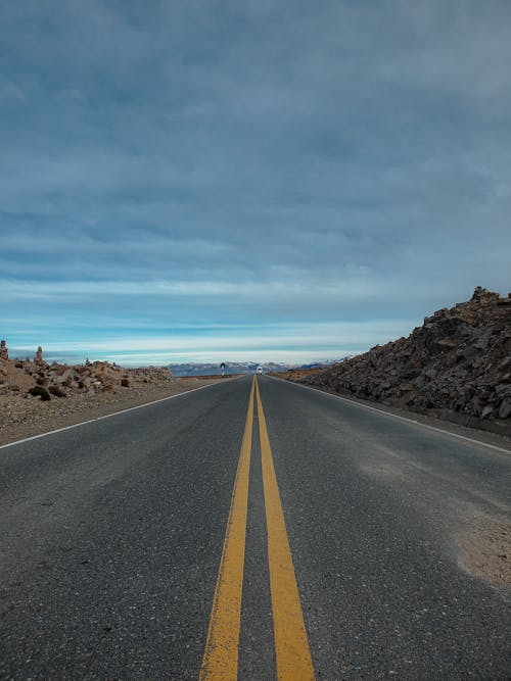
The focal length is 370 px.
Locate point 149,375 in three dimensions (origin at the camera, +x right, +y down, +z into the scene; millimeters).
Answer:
(-10749, 3531, 37781)

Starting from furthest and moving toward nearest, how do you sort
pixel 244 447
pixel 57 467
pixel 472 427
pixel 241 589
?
pixel 472 427, pixel 244 447, pixel 57 467, pixel 241 589

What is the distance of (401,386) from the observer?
1762 cm

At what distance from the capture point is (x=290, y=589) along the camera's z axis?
2445 mm

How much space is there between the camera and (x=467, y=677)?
1.77 metres

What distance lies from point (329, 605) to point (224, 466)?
3.34 metres

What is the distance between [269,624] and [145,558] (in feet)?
3.87

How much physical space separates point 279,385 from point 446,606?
3032cm

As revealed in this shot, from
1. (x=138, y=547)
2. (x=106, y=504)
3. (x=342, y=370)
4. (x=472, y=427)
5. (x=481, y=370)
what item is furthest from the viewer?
(x=342, y=370)

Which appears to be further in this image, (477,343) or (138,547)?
(477,343)

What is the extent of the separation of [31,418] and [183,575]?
11062mm

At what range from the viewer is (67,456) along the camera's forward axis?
6.14 m

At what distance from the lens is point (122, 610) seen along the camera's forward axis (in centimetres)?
224

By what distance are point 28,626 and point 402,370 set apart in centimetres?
1912

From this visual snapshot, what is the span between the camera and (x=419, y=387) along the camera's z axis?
52.7 ft

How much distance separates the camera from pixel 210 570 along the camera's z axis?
8.79 feet

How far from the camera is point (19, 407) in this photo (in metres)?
14.0

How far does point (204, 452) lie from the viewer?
6309 mm

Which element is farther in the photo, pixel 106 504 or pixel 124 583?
pixel 106 504

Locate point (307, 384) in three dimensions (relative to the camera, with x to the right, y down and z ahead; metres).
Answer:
(5.09, 4.34, 36.69)

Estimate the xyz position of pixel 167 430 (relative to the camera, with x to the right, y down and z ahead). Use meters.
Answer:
(-2.03, 2.07, 8.55)

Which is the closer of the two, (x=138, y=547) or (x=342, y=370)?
(x=138, y=547)

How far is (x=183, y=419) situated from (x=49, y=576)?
7.80 metres
